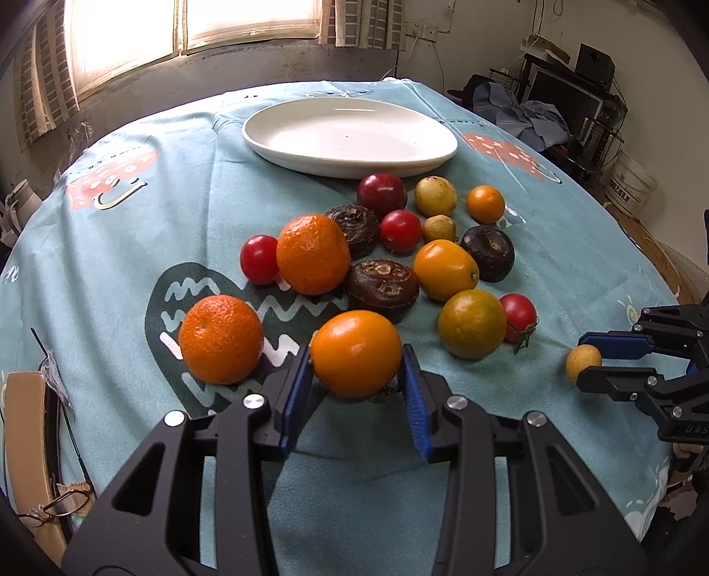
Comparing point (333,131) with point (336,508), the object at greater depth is point (333,131).
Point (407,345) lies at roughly 5 inches from the camera.
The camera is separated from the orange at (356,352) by 4 inches.
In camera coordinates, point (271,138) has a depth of 11 inches.
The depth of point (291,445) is 3 inches.
